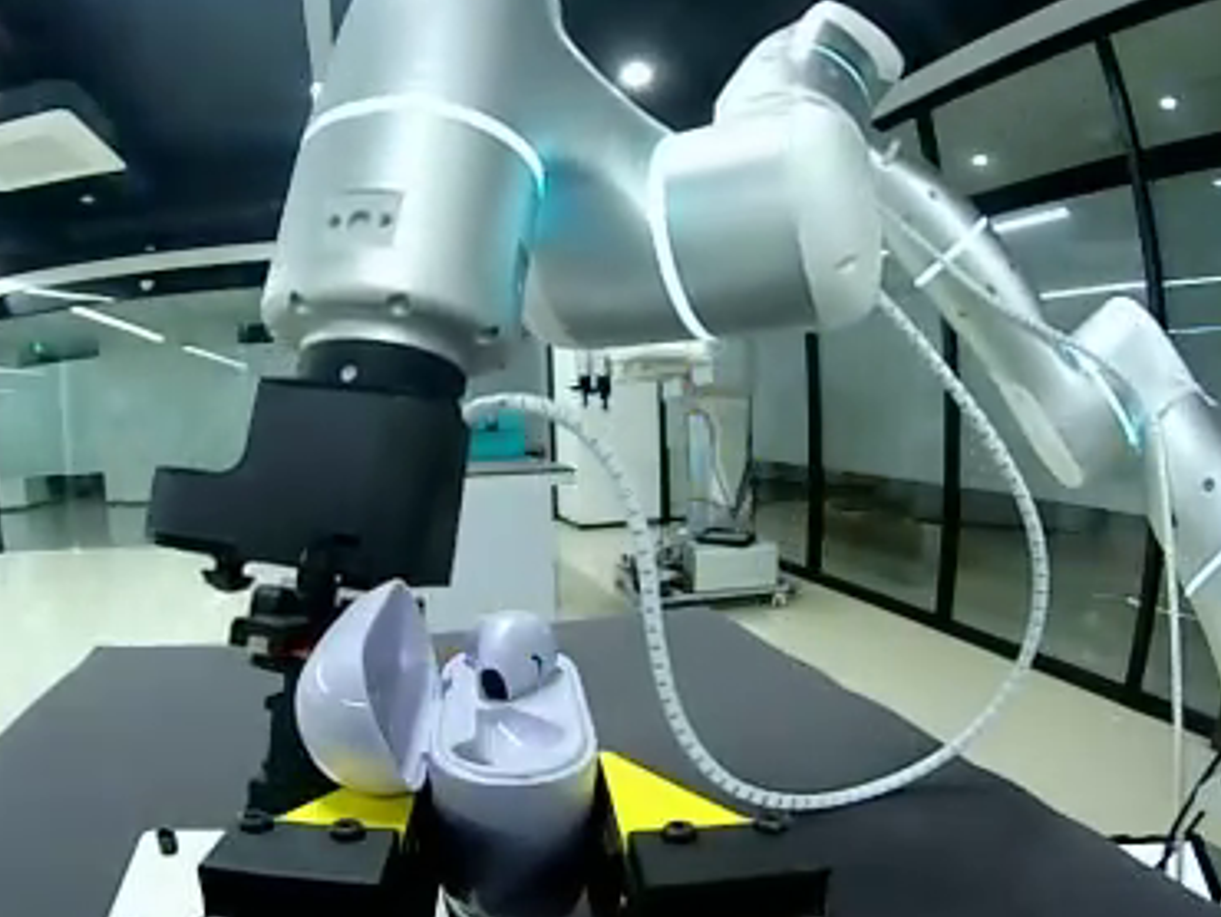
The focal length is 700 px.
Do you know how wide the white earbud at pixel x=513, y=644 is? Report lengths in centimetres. Approximately 1.4cm
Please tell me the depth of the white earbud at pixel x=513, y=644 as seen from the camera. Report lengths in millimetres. Approximately 111mm
